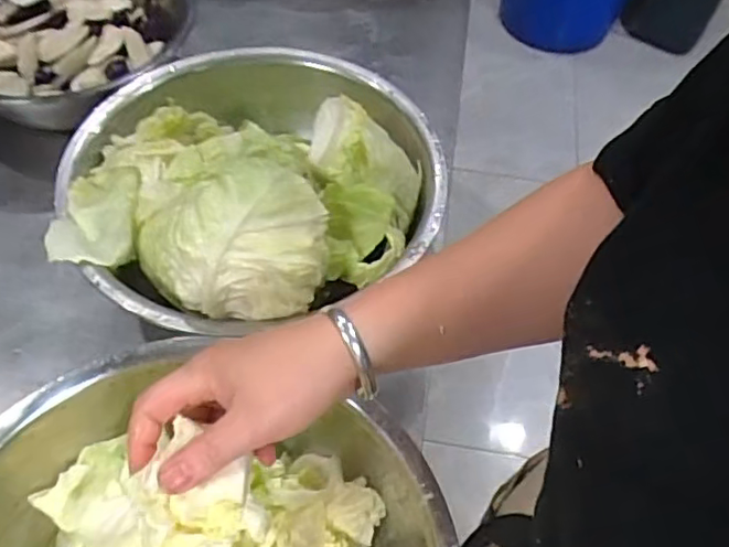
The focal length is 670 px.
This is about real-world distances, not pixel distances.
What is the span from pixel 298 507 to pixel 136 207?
11.17 inches

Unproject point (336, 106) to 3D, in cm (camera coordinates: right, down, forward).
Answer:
(-2.5, -15.1, 60.2)

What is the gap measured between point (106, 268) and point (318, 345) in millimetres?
263

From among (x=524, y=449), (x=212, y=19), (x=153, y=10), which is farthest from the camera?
(x=524, y=449)

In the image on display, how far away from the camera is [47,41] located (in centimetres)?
74.8

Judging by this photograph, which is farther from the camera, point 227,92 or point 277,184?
point 227,92

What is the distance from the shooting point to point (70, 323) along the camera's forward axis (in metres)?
0.63

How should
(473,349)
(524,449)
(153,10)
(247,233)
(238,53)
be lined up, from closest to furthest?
(473,349), (247,233), (238,53), (153,10), (524,449)

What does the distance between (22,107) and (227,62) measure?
22.2 cm

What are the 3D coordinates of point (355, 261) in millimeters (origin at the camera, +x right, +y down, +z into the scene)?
(-7, -10, 554)

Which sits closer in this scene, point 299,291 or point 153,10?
point 299,291

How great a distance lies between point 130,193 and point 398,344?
1.035 feet

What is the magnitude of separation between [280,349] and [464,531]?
1094mm

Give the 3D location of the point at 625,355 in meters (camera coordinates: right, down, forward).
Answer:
(0.088, 0.028, 0.224)

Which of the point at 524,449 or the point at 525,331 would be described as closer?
the point at 525,331

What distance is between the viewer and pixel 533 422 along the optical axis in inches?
55.81

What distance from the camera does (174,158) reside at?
1.934ft

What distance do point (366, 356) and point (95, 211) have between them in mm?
315

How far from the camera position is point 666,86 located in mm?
2551

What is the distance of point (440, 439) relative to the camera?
1.43 meters

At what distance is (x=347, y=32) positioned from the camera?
97.1cm

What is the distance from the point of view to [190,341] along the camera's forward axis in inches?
19.57

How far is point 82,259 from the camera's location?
537 millimetres
